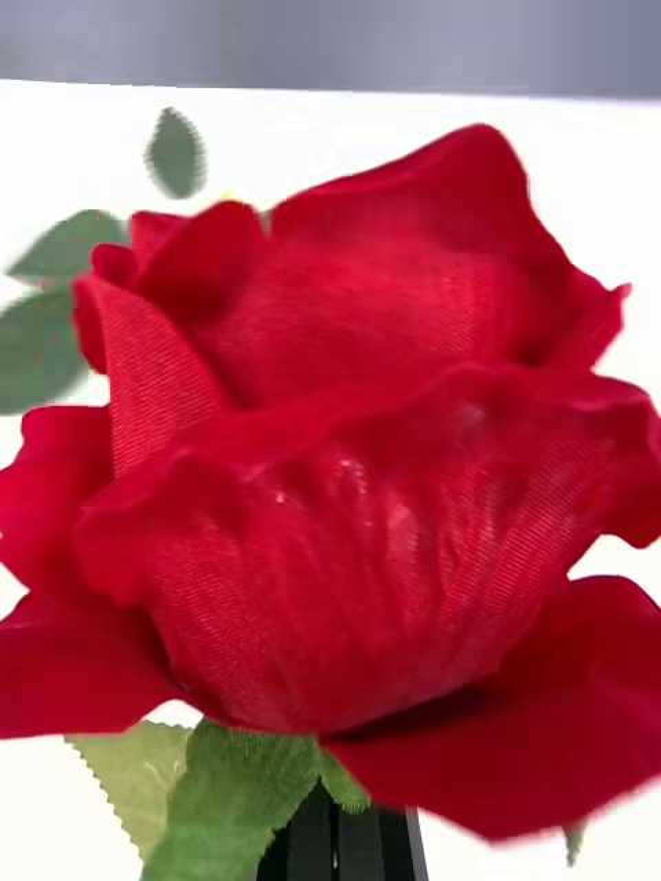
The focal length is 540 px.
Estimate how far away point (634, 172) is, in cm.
26.2
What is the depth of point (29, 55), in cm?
23.0
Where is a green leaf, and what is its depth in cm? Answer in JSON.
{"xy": [175, 154], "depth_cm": 23.0}
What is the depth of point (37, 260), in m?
0.221
